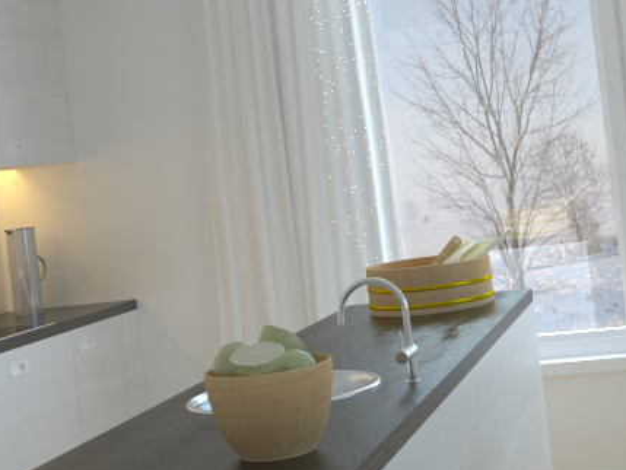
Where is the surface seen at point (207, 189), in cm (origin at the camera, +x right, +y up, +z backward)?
(-43, 19, -542)

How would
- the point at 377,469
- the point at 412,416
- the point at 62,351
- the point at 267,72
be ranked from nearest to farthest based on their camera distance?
the point at 377,469 < the point at 412,416 < the point at 62,351 < the point at 267,72

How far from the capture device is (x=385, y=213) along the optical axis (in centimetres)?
518

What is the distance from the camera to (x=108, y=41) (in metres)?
5.50

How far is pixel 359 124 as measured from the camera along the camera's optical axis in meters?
5.16

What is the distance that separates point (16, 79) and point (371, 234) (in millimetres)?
1516

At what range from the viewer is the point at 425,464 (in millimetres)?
2363

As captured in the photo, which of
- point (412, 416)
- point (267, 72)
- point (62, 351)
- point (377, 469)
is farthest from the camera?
point (267, 72)

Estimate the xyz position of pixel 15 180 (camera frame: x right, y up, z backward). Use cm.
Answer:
(-126, 24, -566)

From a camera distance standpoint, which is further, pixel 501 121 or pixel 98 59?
pixel 98 59

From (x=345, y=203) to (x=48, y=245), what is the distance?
1.34 m

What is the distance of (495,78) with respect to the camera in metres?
5.14

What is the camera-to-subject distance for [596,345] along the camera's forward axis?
5078mm

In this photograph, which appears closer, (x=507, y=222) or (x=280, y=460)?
(x=280, y=460)

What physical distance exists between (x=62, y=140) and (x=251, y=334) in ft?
3.72

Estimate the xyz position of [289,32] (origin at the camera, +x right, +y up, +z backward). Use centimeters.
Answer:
(-9, 81, -519)

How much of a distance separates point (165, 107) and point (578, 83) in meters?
1.72

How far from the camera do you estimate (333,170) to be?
5.16 m

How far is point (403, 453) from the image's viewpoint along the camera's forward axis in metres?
2.21

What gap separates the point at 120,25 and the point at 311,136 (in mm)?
979

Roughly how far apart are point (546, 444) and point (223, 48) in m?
2.20

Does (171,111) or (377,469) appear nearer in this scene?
(377,469)

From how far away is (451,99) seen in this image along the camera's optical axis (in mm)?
5195
